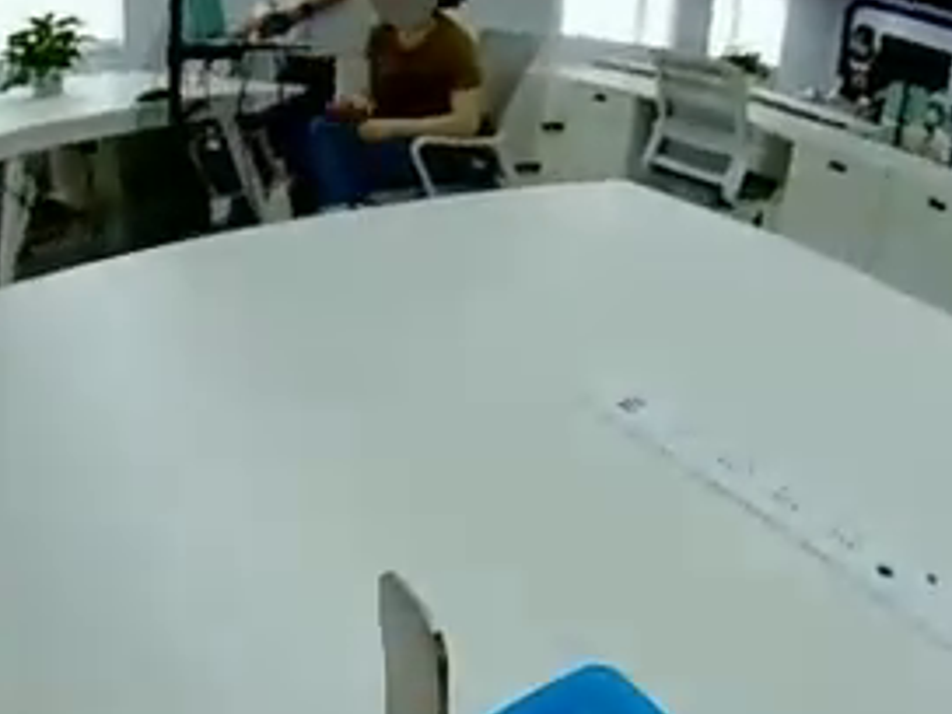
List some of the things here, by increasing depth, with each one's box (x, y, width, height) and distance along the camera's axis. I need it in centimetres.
1. office chair: [410, 32, 129, 164]; 200.7 cm
2. white cabinet: [766, 140, 123, 130]; 206.0 cm
3. office chair: [640, 52, 123, 154]; 234.0 cm
4. white cabinet: [525, 77, 123, 105]; 279.5 cm

